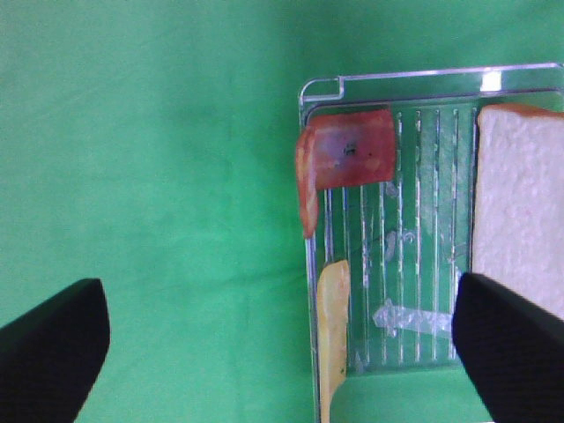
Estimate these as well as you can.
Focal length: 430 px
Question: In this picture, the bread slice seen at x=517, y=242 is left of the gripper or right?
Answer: Right

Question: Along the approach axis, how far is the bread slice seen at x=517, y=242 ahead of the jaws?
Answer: 0.097 meters

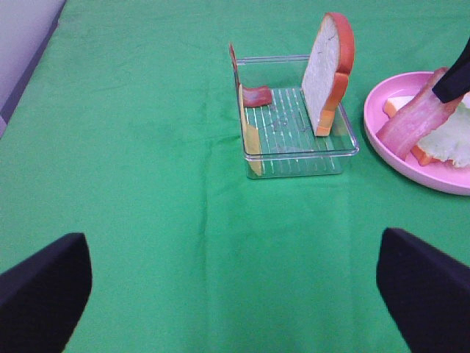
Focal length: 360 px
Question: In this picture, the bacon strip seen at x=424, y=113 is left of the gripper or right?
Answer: Right

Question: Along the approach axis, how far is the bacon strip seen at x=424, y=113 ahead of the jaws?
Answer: 0.311 meters

